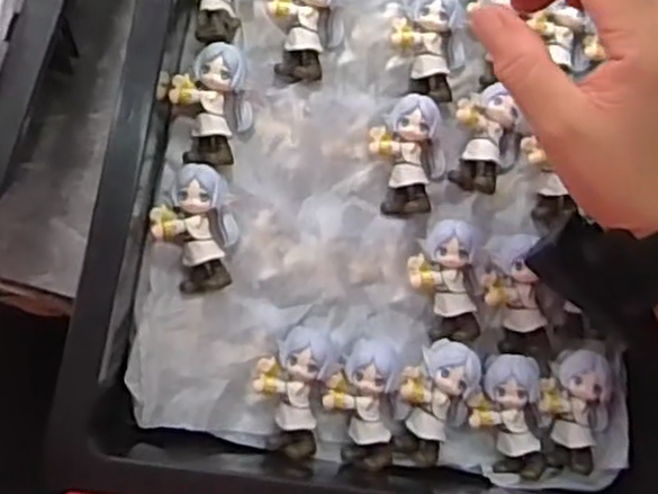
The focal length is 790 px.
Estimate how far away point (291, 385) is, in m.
0.390
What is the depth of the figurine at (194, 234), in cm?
40.7
